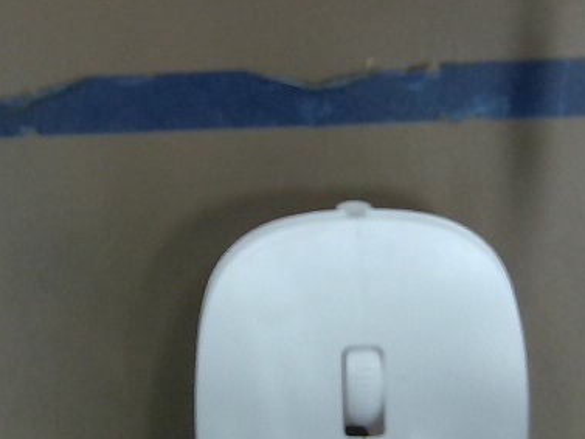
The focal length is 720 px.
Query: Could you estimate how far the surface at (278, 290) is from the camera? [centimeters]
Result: around 12.0cm
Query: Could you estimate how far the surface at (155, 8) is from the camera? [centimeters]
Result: around 11.9cm
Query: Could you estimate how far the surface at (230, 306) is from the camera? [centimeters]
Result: around 12.0cm
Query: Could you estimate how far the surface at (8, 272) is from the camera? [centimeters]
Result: around 13.6cm
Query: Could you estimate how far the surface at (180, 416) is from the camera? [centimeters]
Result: around 14.8cm
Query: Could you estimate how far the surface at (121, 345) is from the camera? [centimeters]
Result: around 14.2cm
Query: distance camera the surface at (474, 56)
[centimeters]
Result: around 12.2cm
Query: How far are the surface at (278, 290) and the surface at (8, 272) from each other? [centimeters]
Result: around 5.4cm
